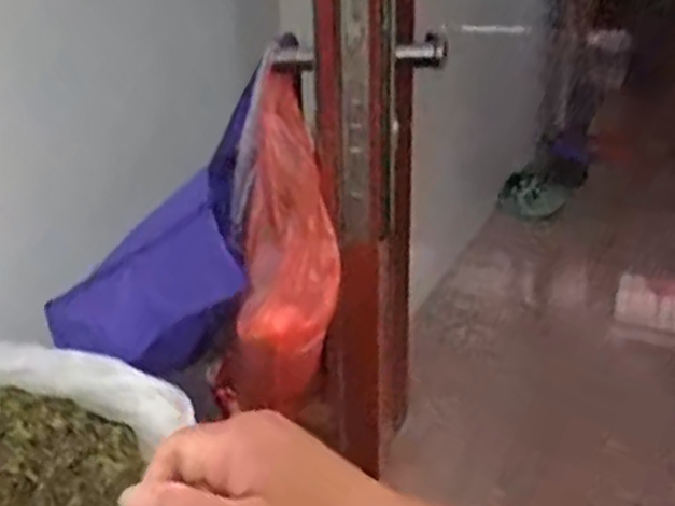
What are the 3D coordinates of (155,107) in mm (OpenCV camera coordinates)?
(-289, -232, 1249)

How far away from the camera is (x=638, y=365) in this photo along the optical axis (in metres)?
1.605

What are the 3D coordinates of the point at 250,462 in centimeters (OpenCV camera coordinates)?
(-3.6, 8.6, 32.8)

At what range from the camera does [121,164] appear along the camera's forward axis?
51.58 inches

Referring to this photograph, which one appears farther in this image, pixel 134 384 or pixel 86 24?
pixel 86 24

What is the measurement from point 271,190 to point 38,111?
724 mm

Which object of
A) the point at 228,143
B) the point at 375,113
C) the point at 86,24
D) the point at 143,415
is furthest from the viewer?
the point at 86,24

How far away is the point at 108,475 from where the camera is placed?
0.447m

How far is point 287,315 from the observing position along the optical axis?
2.330ft

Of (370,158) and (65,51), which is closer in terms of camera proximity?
(370,158)

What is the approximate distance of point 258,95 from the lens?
735 mm

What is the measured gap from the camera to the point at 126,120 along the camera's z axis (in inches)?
50.08

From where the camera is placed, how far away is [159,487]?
33.5 centimetres

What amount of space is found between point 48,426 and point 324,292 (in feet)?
1.017

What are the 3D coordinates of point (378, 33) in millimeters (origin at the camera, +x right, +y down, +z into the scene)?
(34, -184, 673)

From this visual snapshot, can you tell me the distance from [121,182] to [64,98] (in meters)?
0.168

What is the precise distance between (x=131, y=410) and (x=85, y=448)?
42 millimetres

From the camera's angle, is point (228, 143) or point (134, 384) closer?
point (134, 384)

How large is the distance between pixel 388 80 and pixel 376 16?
0.205 feet

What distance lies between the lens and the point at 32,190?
134.4 cm

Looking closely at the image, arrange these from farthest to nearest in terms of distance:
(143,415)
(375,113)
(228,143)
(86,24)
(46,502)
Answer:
(86,24)
(228,143)
(375,113)
(143,415)
(46,502)

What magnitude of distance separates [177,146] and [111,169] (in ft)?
0.405

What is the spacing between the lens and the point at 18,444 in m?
0.438
